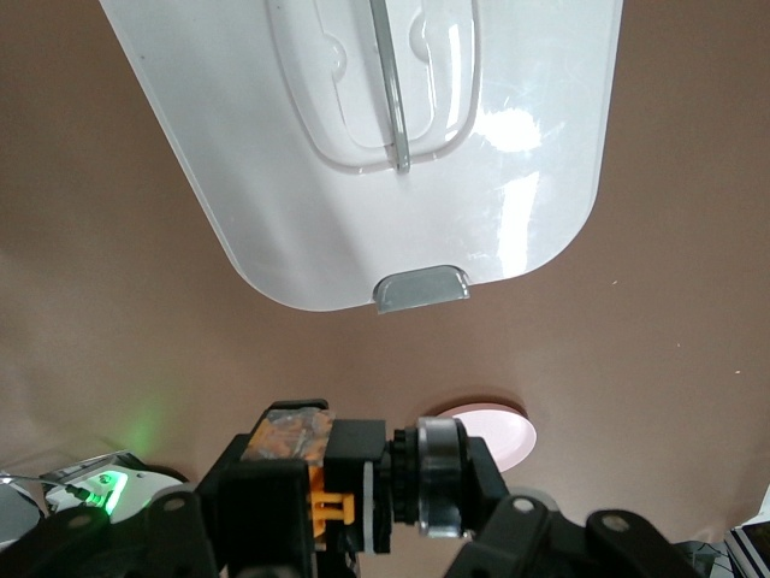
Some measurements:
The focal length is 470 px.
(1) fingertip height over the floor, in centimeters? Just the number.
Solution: 30.9
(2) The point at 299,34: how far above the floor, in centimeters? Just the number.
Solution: 15.1
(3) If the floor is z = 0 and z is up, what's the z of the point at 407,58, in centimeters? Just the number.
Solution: 15.2
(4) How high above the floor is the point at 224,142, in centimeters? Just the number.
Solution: 15.2
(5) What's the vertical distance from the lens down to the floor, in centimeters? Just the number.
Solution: 39.8
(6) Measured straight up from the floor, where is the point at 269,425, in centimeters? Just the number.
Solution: 31.0
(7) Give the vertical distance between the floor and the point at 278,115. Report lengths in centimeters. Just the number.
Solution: 15.2
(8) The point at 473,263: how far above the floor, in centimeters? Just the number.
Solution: 15.3
